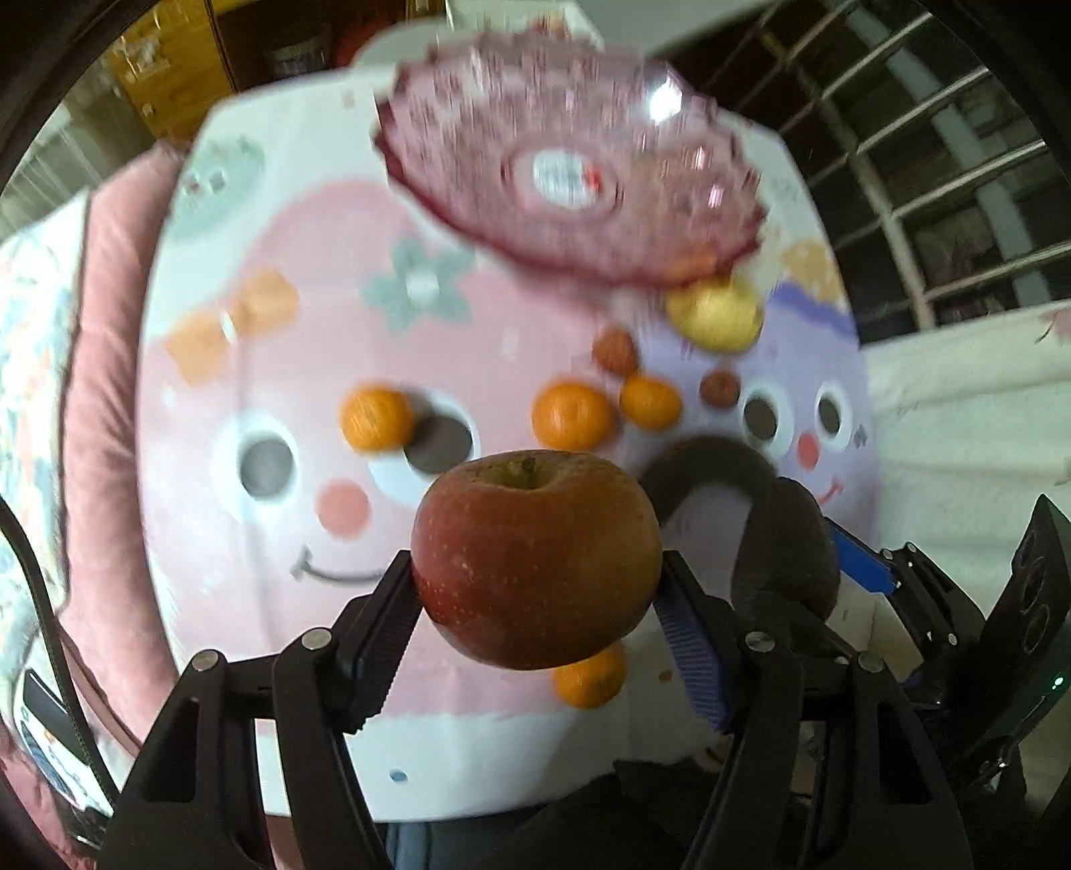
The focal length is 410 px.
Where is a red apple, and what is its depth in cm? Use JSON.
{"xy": [536, 556], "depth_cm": 8.2}
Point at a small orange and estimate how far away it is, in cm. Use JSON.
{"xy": [590, 676], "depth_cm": 21.8}
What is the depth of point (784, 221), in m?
0.326
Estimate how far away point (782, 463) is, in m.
0.298
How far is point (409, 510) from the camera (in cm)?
23.4
